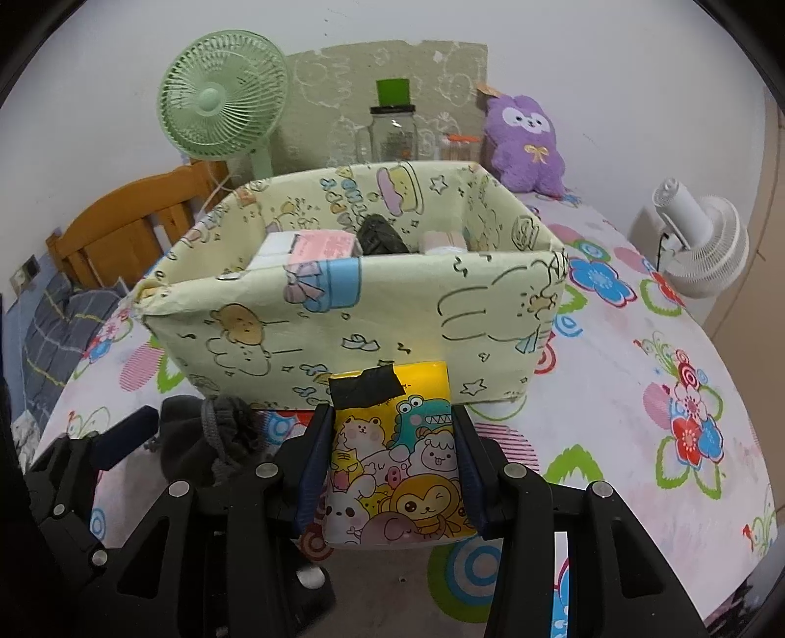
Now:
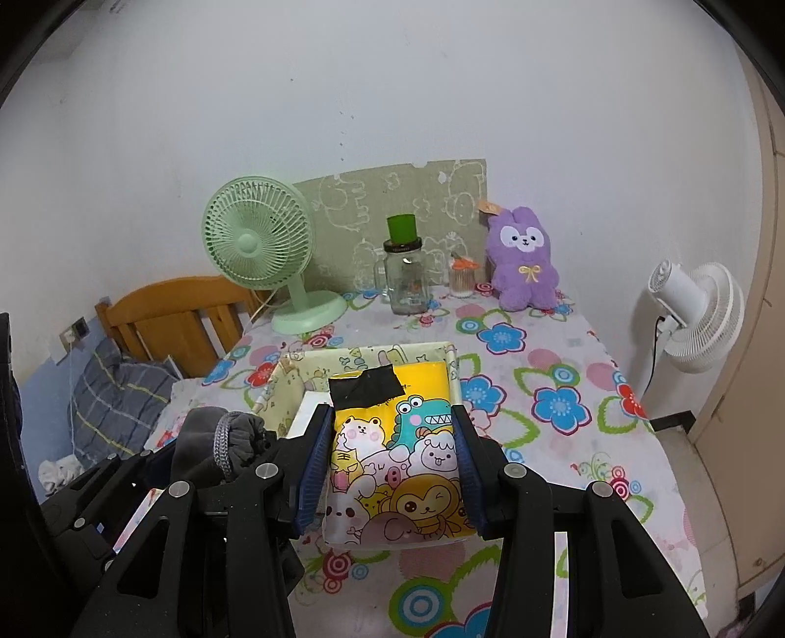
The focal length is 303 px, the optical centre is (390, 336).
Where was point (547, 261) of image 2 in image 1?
[553, 146]
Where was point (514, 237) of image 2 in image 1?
[518, 117]
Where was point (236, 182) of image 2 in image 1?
[205, 38]
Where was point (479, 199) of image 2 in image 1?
[477, 82]
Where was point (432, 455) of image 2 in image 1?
moved
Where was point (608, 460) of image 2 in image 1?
[668, 341]
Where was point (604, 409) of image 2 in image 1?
[646, 290]
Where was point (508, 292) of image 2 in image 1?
[512, 170]
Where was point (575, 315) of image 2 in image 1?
[585, 206]
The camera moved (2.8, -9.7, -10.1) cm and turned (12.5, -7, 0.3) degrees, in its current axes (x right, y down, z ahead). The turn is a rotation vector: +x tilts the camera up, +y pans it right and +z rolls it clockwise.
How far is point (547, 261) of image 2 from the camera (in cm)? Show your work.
In image 1: (553, 146)
Lens distortion: too large to triangulate
Depth: about 52.1 cm
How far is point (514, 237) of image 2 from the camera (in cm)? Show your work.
In image 1: (518, 117)
Lens distortion: too large to triangulate
Depth: about 53.2 cm
